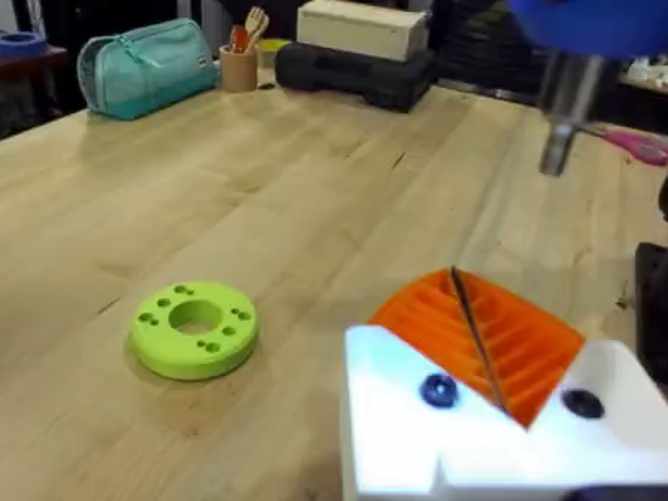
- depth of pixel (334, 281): 46.6 centimeters
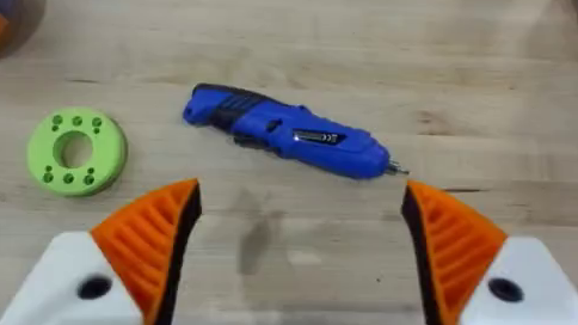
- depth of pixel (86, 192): 41.6 centimeters
